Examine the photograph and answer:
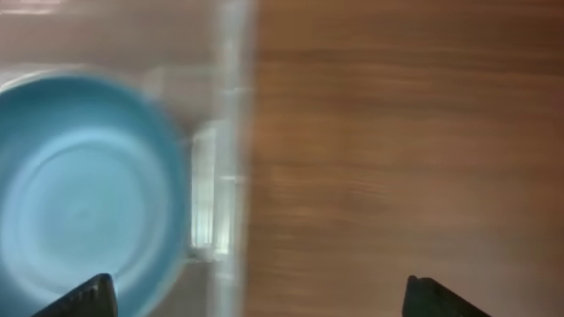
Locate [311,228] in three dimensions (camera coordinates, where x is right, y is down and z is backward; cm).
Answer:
(2.5, 5.9, -33.6)

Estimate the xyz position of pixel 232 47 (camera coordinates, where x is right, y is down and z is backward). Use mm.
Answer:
(-46, -103, -364)

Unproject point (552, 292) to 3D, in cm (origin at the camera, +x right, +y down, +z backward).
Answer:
(22.2, 11.0, -33.1)

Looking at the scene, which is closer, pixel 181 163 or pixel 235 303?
pixel 181 163

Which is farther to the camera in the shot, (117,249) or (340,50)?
(340,50)

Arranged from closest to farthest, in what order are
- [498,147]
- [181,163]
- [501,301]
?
1. [181,163]
2. [501,301]
3. [498,147]

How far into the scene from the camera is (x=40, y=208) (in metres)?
0.32

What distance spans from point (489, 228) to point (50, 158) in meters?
0.37

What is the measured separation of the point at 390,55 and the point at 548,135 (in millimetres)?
156

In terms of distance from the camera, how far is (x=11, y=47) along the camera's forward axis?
0.35 m

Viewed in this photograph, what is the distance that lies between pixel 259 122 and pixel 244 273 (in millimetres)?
131

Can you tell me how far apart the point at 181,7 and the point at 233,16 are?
0.05 metres

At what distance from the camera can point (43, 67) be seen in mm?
353

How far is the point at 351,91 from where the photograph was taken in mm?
359

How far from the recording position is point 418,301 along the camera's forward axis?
0.09 m

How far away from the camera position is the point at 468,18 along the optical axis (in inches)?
14.75

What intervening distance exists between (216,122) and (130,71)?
3.70 inches

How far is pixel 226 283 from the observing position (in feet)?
1.07

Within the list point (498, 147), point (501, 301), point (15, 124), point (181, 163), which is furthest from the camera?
point (498, 147)

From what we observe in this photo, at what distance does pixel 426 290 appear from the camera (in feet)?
0.28

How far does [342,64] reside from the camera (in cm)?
36.3

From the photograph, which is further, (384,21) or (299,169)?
(384,21)

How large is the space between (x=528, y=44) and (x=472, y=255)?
20.5 centimetres
